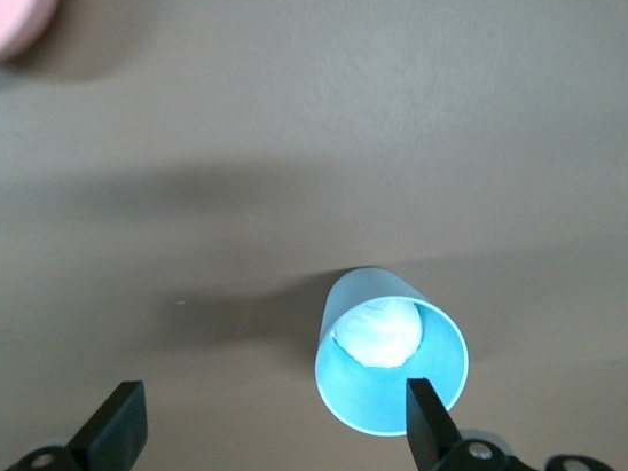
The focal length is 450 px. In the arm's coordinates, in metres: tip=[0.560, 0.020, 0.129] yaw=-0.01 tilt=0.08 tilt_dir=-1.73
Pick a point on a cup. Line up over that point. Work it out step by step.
Cup: pixel (392, 352)
Going straight down, the gripper lands at: (290, 276)
Error right in the picture ≈ 0.062 m
Error up in the picture ≈ -0.040 m
Picture right, in the arm's axes = (cos(yaw), sin(yaw)) = (cos(-0.01), sin(-0.01)) = (1.000, -0.010)
Picture up, in the arm's axes = (-sin(yaw), cos(yaw)) = (0.010, 1.000)
Move = error right × picture right + error up × picture up = 0.062 × (1.000, -0.010) + (-0.040) × (0.010, 1.000) = (0.062, -0.041) m
Target = tip + move = (0.560, 0.020) + (0.062, -0.041) = (0.622, -0.021) m
Length of the move = √(0.062² + (-0.041)²) = 0.074 m
Lined up to begin with (within 0.02 m)? 0.074 ≥ 0.02, so no
